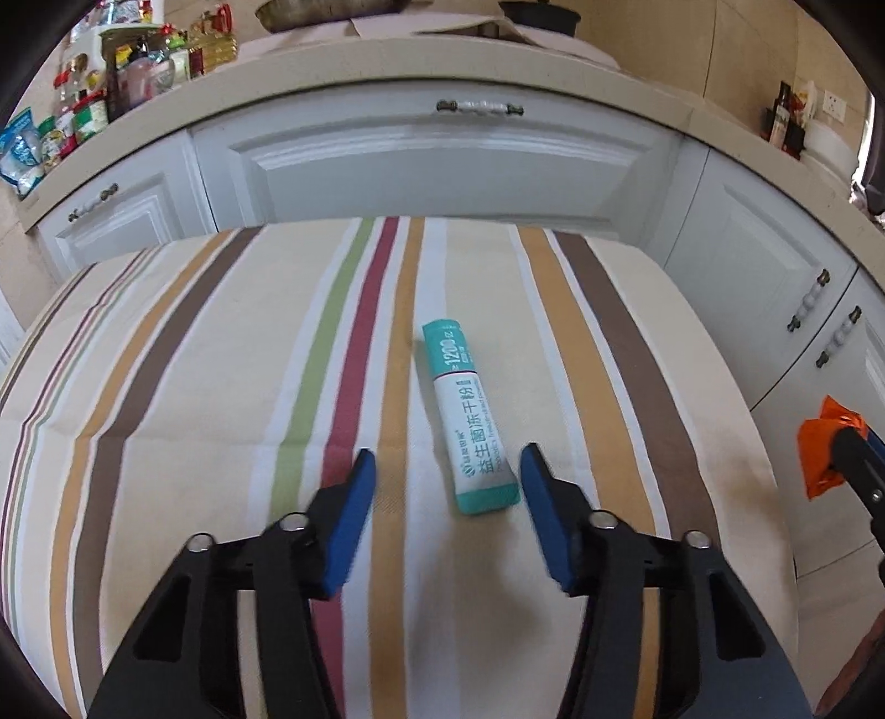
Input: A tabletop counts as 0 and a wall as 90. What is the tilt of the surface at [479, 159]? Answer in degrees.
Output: 89
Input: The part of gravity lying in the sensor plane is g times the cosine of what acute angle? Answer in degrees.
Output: 48
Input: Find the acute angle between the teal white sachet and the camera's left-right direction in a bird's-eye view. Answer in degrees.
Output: 77
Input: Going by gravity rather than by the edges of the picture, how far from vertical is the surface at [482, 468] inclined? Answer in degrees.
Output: 84
